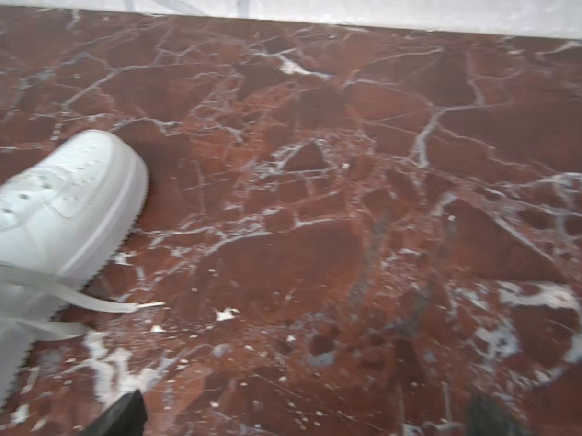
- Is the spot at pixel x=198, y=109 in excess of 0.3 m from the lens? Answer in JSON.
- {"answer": true}
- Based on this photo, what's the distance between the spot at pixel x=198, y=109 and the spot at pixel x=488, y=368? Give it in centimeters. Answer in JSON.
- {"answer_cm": 35.5}
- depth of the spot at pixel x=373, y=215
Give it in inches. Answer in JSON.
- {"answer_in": 10.8}
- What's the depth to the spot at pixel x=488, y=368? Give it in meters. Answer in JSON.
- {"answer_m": 0.203}
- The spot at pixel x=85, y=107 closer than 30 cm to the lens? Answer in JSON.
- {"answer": false}
